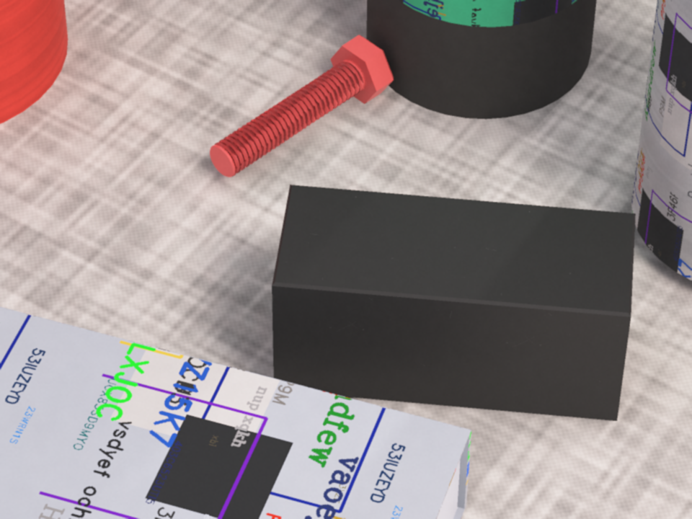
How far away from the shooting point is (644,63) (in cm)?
84.6

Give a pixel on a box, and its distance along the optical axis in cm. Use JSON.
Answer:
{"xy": [453, 301], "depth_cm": 70.8}

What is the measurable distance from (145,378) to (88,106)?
0.506 ft

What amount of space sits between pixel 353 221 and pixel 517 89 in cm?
11.4

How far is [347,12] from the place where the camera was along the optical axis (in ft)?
2.830

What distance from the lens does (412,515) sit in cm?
67.0

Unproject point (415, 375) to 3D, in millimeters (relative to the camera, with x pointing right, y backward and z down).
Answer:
(20, -733, 34)

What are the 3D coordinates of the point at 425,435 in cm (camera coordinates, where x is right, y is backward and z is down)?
(2.2, -69.0, 4.8)

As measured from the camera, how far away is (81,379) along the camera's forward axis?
702 mm

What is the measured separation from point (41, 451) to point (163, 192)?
0.141 meters

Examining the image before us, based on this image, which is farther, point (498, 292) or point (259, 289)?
point (259, 289)

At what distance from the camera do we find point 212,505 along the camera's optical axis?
0.672 meters

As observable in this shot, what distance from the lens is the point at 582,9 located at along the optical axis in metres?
0.814

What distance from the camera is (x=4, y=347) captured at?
71.0 centimetres

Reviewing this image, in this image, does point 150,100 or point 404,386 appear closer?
point 404,386

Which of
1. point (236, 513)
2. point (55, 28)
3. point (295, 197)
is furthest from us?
point (55, 28)

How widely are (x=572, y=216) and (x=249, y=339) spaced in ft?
0.346

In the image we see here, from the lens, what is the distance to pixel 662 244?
770 millimetres
